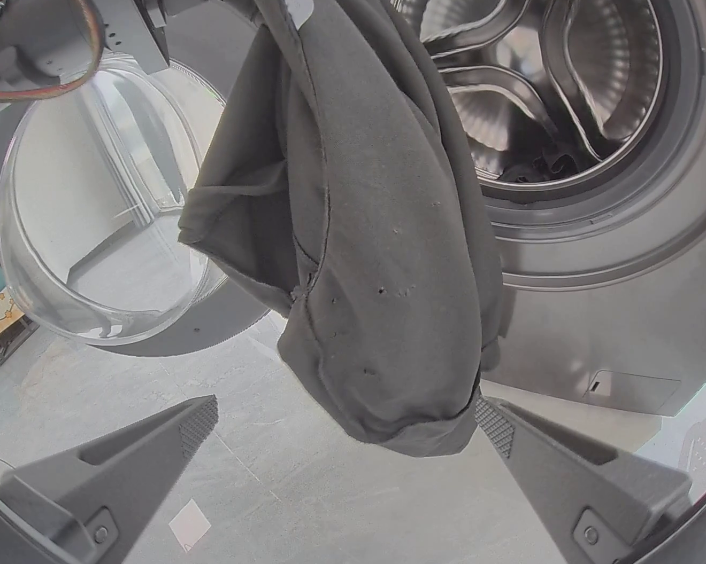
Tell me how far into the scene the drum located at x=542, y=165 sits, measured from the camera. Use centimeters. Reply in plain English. From where the picture was taken, the drum located at x=542, y=165 is about 31.4 centimeters away.
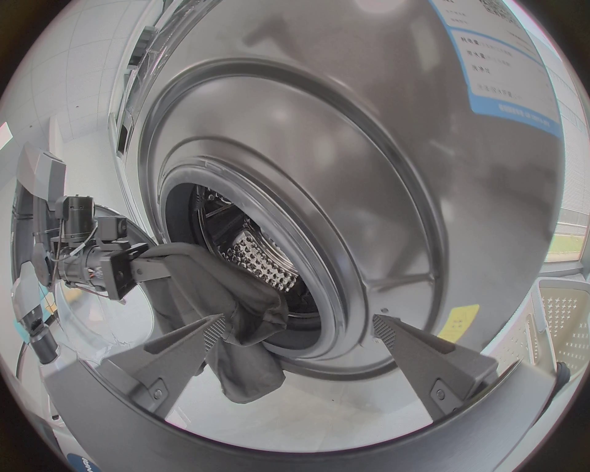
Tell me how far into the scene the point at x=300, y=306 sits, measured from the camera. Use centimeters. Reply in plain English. From where the picture was taken, the point at x=300, y=306 is about 32.8 centimeters away.
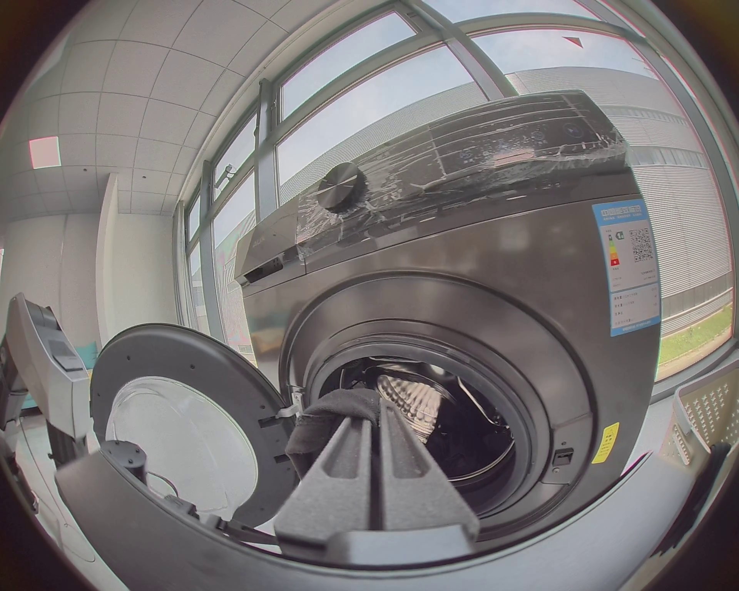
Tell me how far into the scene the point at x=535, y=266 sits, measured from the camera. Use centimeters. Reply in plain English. From where the picture was taken, the point at x=535, y=266 is about 13.1 centimeters away.
